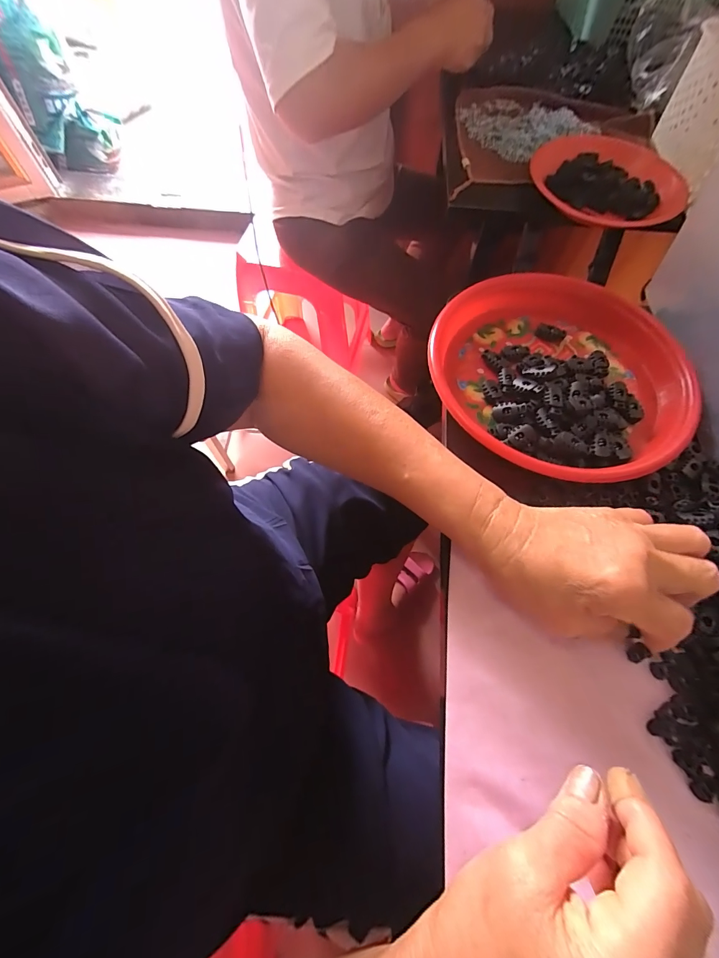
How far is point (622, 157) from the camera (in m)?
0.467
